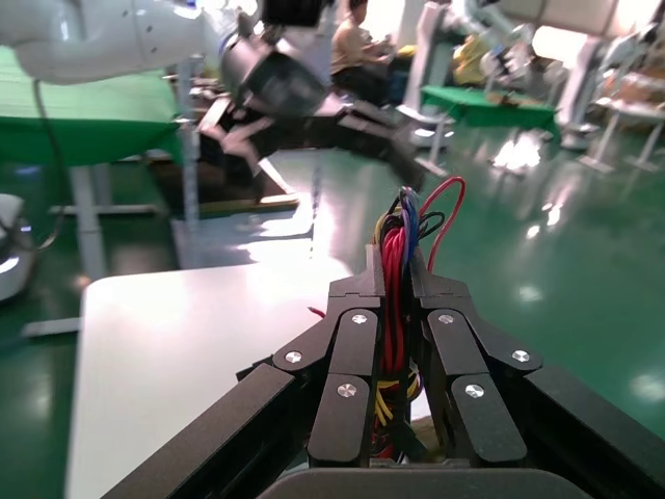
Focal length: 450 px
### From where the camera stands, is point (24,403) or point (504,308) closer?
point (24,403)

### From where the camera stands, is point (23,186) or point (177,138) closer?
point (177,138)

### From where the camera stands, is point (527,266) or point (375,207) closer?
point (527,266)

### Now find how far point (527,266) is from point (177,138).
2.18 m

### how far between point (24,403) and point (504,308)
2.09 m

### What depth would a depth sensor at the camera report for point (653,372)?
2.01 m

